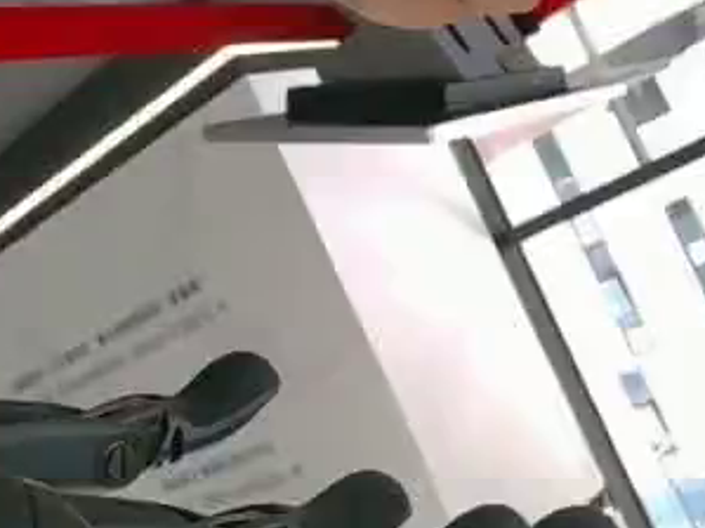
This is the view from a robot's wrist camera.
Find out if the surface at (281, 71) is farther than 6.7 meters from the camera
nope
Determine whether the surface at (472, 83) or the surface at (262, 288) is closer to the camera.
surface at (472, 83)
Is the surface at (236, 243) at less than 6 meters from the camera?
yep
